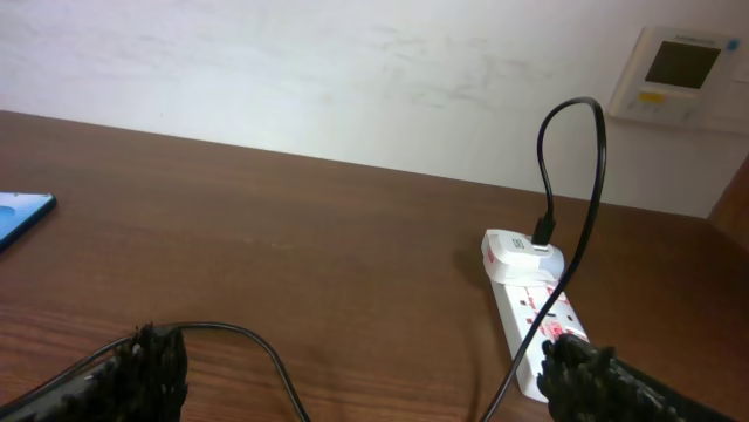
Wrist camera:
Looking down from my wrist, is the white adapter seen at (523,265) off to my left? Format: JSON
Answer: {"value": false}
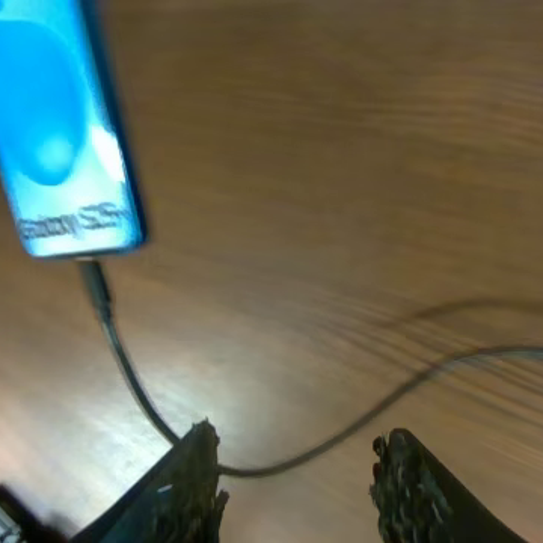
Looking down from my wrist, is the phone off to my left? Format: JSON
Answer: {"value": true}
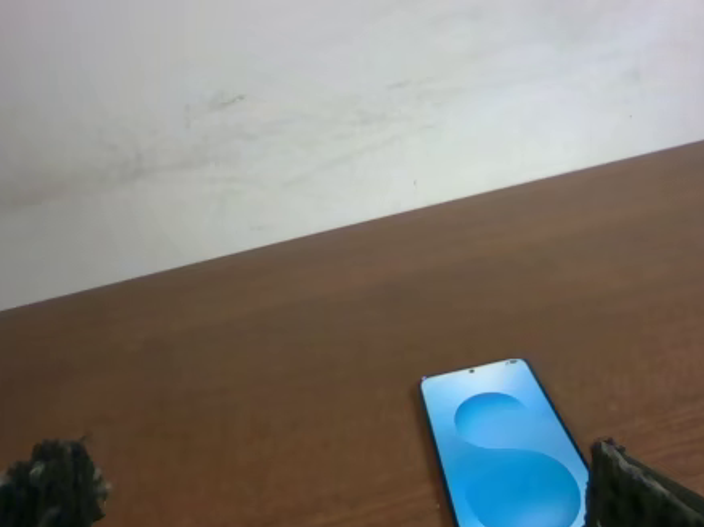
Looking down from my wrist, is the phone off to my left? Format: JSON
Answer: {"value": false}
